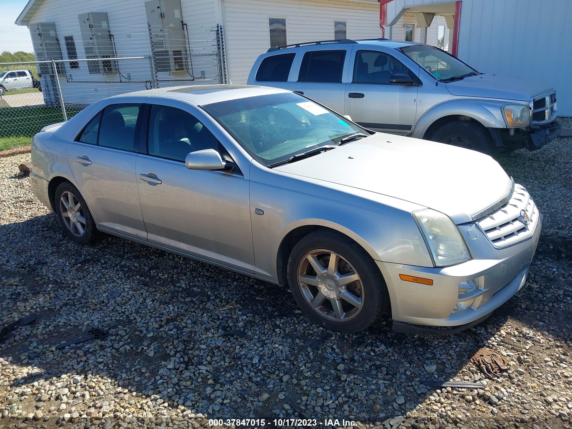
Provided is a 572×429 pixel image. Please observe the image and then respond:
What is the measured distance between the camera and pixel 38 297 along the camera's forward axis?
4.09 m

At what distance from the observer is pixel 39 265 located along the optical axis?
474cm

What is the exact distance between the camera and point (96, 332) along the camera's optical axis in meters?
3.52

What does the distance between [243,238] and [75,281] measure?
76.5 inches

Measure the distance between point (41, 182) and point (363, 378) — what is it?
427 cm

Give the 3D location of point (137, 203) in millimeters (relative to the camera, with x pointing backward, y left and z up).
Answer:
(-4145, 1356, 99)

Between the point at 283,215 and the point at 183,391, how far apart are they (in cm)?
132

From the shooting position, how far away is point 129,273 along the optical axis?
4457 millimetres

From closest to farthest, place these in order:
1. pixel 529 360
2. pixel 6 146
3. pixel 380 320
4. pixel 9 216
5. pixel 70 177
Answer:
pixel 529 360, pixel 380 320, pixel 70 177, pixel 9 216, pixel 6 146

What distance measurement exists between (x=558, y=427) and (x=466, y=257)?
1.01 metres

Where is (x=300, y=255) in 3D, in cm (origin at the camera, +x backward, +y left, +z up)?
(-323, -10, -29)

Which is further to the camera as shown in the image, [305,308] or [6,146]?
[6,146]

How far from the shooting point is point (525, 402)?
8.47 feet

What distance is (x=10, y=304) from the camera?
4.00 meters

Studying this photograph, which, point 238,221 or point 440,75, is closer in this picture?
point 238,221

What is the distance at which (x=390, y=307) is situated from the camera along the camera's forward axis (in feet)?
9.93

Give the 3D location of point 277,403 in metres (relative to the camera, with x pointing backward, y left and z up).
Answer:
(-2.70, 0.05, -1.13)

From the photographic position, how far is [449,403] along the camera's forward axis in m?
2.62

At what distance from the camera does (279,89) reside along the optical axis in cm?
460

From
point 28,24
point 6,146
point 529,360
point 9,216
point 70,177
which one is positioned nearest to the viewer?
point 529,360

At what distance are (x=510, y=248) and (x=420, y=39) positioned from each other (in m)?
18.4

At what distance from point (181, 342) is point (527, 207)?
279 centimetres
